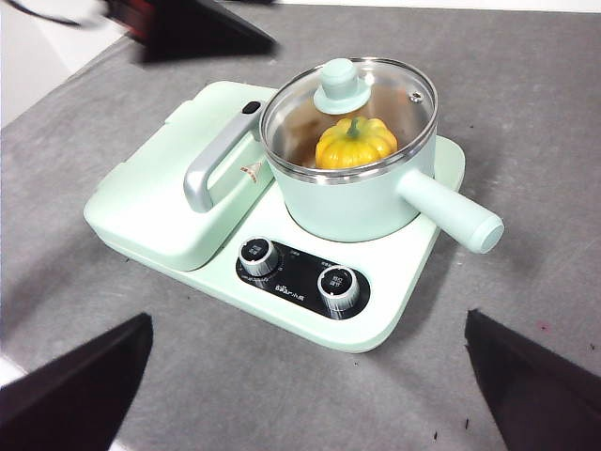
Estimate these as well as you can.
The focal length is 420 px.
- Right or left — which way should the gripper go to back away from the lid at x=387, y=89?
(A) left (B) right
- A
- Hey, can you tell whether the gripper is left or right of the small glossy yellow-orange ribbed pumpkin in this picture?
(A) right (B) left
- B
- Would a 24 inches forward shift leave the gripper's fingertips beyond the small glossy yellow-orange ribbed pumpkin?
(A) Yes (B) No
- A
